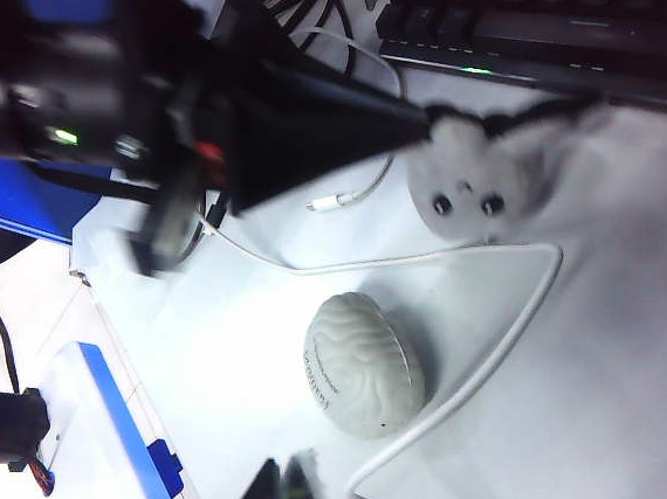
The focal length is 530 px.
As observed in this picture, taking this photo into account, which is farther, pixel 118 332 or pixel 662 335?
pixel 118 332

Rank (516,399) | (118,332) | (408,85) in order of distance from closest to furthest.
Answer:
1. (516,399)
2. (408,85)
3. (118,332)

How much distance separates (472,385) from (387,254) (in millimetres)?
88

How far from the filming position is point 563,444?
0.224 m

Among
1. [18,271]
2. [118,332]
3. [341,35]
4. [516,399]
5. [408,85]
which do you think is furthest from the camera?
[18,271]

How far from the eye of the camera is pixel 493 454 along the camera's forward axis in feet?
0.786

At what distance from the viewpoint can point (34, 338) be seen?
2.072 metres

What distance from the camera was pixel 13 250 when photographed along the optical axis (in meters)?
1.473

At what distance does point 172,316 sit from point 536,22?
317mm

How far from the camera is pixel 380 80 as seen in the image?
0.348 m

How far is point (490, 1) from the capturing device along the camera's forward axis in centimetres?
26.9

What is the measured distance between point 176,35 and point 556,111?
0.148 meters

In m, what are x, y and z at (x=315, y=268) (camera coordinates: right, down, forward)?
(-0.012, 0.012, 0.337)

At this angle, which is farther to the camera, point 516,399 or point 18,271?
point 18,271

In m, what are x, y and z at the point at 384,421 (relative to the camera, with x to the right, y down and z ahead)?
(0.023, 0.078, 0.240)

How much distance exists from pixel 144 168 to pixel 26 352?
2.248m

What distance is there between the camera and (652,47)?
21.2cm

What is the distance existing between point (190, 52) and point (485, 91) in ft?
0.566

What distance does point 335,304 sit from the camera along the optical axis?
0.875 ft

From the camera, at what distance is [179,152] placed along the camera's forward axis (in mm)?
189

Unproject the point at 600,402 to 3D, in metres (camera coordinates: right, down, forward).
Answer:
(0.110, 0.063, 0.220)

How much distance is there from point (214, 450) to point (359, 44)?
28.7 centimetres

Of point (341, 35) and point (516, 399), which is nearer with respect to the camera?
point (516, 399)
